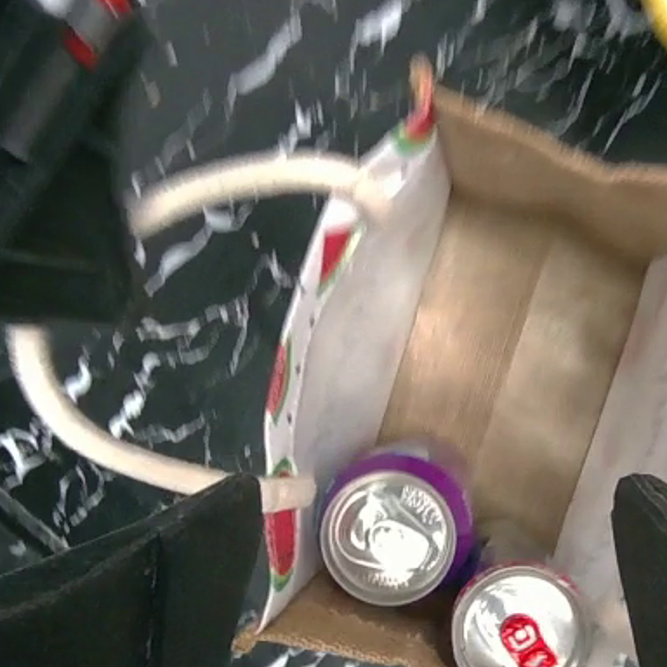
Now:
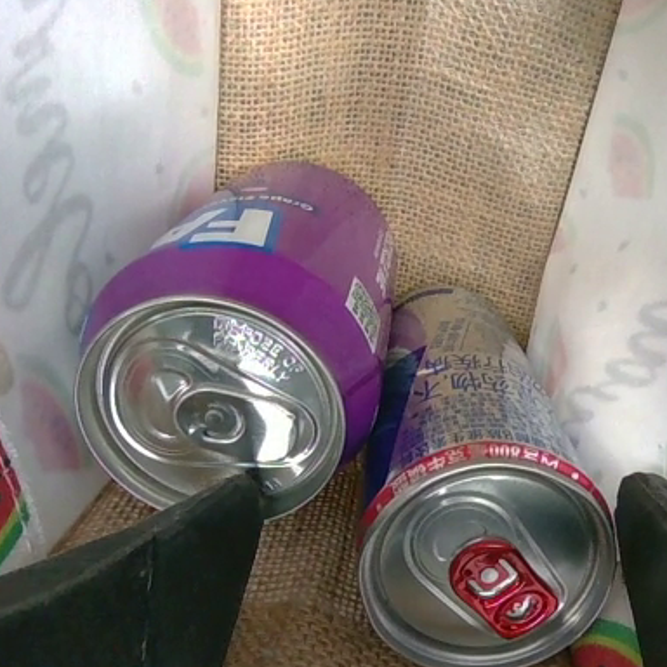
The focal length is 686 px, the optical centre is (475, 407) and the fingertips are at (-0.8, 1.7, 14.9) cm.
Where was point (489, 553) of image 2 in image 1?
[522, 621]
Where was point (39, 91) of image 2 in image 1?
[334, 381]
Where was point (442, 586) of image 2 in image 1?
[495, 639]
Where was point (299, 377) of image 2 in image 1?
[436, 524]
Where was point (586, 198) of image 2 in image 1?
[589, 470]
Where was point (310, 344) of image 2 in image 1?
[446, 505]
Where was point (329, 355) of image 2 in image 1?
[453, 513]
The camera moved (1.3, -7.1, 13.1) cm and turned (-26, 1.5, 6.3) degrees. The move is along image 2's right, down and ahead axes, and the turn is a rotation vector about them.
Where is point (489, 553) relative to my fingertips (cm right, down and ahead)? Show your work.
Match in image 1: (522, 621)
Lens distortion: small
With the camera's turn undone = (522, 621) rotated by (26, -1.5, -6.3) degrees = (508, 298)
Parallax in y = 298 − 553 = -255 px
Pixels from centre = 298 − 407 = -109 px
Depth = (focal length × move down − pixels from centre × move ahead) ÷ parallax = (686 × (-7.1) − (-109) × 13.1) ÷ (-255) = (-4870.6 − (-1427.9)) ÷ (-255) = -3442.7 ÷ (-255) = 13.5 cm
Right of the camera = (x − centre x) × depth ÷ focal length = (489 − 475) × 13.5 ÷ 686 = 0.3 cm
Down from the camera = (y − centre y) × depth ÷ focal length = (553 − 407) × 13.5 ÷ 686 = 2.9 cm
Offset = (right, down, depth) − fingertips = (0.3, 2.9, 13.5) − (-0.8, 1.7, 14.9) = (1.1, 1.2, -1.4) cm
Would the fingertips close on that exact spot? yes
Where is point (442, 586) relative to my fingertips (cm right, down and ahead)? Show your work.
Match in image 1: (495, 639)
Lens distortion: small
With the camera's turn undone = (495, 639) rotated by (26, -1.5, -6.3) degrees = (484, 317)
Parallax in y = 317 − 586 = -269 px
Pixels from centre = 317 − 407 = -90 px
Depth = (focal length × move down − pixels from centre × move ahead) ÷ parallax = (686 × (-7.1) − (-90) × 13.1) ÷ (-269) = (-4870.6 − (-1179)) ÷ (-269) = -3691.6 ÷ (-269) = 13.7 cm
Right of the camera = (x − centre x) × depth ÷ focal length = (442 − 475) × 13.7 ÷ 686 = -0.7 cm
Down from the camera = (y − centre y) × depth ÷ focal length = (586 − 407) × 13.7 ÷ 686 = 3.6 cm
Offset = (right, down, depth) − fingertips = (-0.7, 3.6, 13.7) − (-0.8, 1.7, 14.9) = (0.1, 1.9, -1.2) cm
Would the fingertips close on that exact spot? yes
